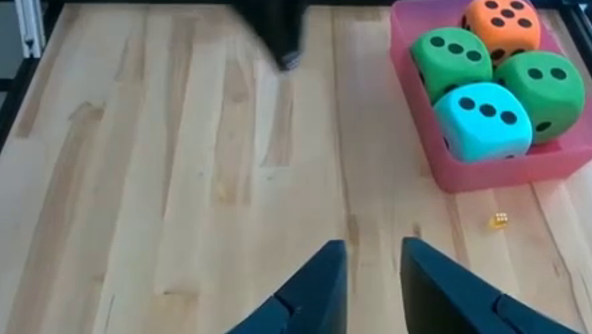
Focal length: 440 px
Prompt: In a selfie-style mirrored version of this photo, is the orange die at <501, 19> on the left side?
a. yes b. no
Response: a.

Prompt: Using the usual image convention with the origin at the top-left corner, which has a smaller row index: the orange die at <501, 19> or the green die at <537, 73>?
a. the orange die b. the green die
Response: a.

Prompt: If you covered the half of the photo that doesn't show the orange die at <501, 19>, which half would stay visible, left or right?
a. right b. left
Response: a.

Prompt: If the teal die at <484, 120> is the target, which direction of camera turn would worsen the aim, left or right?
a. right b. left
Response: b.

